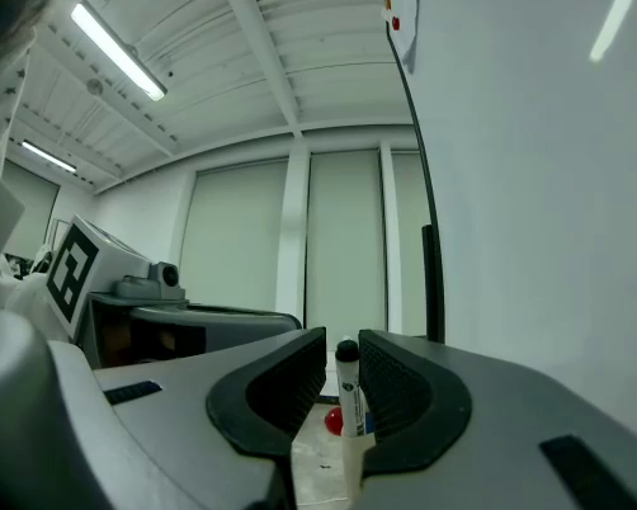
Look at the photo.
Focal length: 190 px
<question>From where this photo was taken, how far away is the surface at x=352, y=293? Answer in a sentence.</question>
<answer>The camera sees the surface at x=352, y=293 at a depth of 1.82m.</answer>
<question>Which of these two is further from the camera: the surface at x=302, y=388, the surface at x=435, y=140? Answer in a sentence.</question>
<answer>From the camera's viewpoint, the farther of the surface at x=302, y=388 and the surface at x=435, y=140 is the surface at x=435, y=140.</answer>
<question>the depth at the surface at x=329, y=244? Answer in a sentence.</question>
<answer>From the viewpoint of this photo, the surface at x=329, y=244 is 1.92m away.</answer>
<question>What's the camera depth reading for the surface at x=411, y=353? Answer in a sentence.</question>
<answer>From the viewpoint of this photo, the surface at x=411, y=353 is 0.07m away.</answer>
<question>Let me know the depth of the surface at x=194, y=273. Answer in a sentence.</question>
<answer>The surface at x=194, y=273 has a depth from the camera of 2.26m.</answer>
